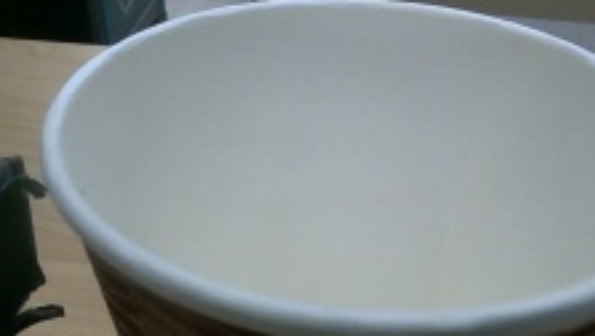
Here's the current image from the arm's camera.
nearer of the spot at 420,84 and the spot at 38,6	the spot at 420,84
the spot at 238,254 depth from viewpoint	12.6 cm
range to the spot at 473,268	12.0 cm
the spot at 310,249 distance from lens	13.2 cm
